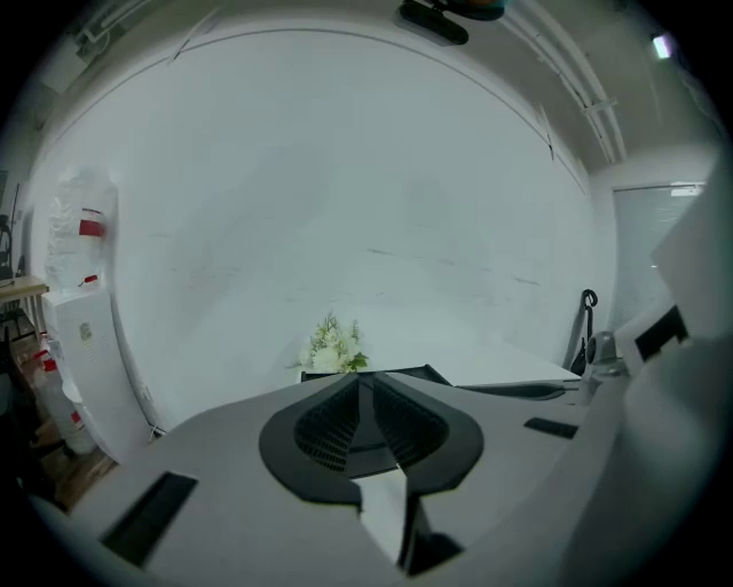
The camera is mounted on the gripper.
viewer distance to the surface at (226,300) (centimeters):
44.4
the surface at (417,409) → the surface at (285,281) length (centimeters):
49.2
the surface at (417,409) depth value (centimeters):
6.9
the surface at (223,329) depth estimate (centimeters):
45.2
range the surface at (440,217) to the surface at (223,329) (centimeters):
81.2
the surface at (440,217) camera range (centimeters):
55.0
farther target (the surface at (443,361), the surface at (285,281)):
surface at (443,361)
the surface at (446,344) camera range (centimeters):
64.1
